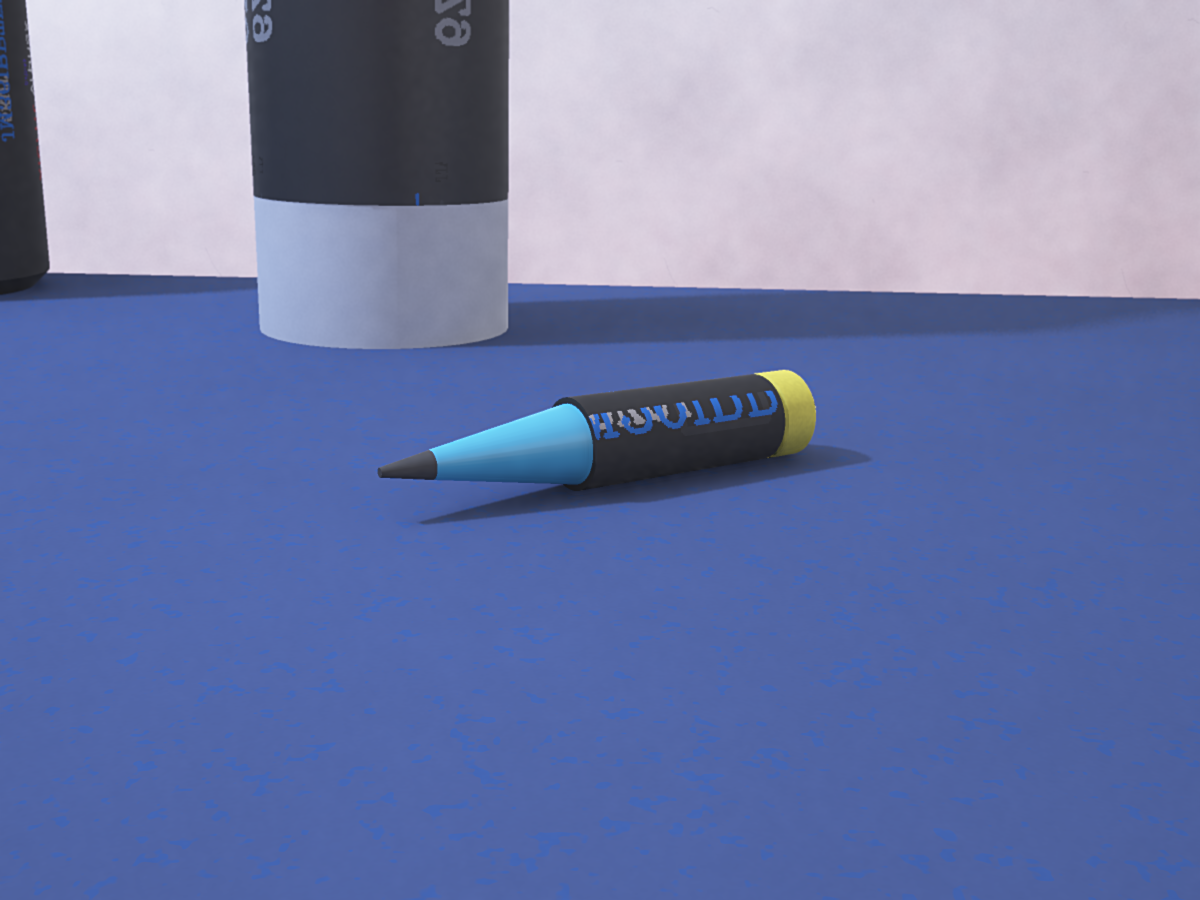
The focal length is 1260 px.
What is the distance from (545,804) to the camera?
4.99 inches

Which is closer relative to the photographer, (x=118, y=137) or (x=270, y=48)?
(x=270, y=48)

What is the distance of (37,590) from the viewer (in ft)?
0.585

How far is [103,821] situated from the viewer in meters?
0.122

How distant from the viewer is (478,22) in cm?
35.0

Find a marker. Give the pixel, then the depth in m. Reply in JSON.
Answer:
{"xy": [631, 435], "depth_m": 0.226}

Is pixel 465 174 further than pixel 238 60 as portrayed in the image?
No

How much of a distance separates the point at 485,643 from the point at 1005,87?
1.902 ft

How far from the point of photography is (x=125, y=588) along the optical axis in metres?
0.180

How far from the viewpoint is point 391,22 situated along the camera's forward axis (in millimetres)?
336

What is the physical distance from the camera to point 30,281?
1.469 ft

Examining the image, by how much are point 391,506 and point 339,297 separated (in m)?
0.150

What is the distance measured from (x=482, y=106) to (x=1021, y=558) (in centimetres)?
21.9

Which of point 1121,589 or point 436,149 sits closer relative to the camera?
point 1121,589

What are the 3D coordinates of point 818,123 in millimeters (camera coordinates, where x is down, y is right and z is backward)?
(-170, 114, -659)

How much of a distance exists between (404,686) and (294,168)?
23.3 cm

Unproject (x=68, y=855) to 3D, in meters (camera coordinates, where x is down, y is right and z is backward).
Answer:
(0.037, -0.049, -0.116)

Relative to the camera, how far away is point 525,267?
0.679 metres
